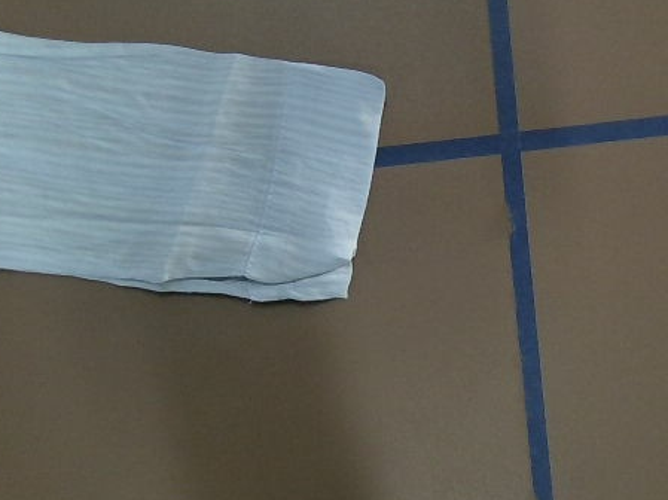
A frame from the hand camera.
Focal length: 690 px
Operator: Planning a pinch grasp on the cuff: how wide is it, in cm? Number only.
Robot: 4.8
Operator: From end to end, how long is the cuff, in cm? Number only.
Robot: 10.7
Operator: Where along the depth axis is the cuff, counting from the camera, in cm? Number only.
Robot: 34.5
